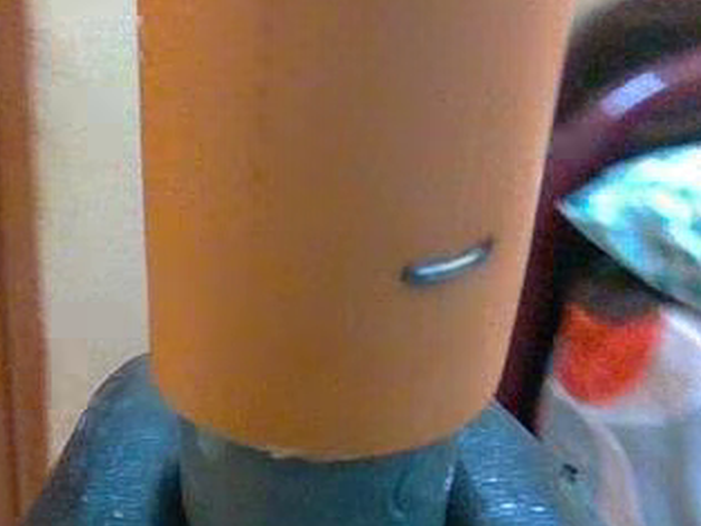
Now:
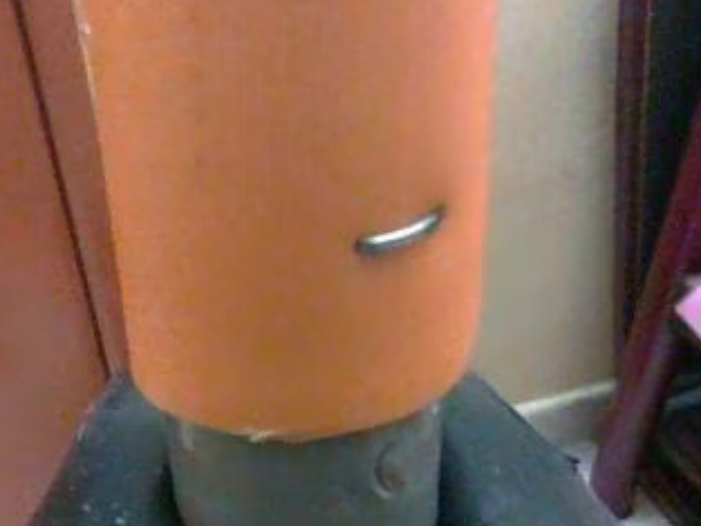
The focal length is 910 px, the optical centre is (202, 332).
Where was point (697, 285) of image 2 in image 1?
hidden
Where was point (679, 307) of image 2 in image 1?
hidden
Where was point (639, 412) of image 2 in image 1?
out of view
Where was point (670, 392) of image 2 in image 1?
out of view
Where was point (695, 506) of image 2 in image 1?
out of view
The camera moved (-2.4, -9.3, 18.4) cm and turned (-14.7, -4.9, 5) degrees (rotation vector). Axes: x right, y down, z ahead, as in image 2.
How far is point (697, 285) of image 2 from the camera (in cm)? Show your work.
In image 1: hidden, so can't triangulate
Estimated depth ≈ 76.3 cm
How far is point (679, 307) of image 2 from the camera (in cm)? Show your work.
In image 1: hidden, so can't triangulate
Estimated depth ≈ 77.5 cm
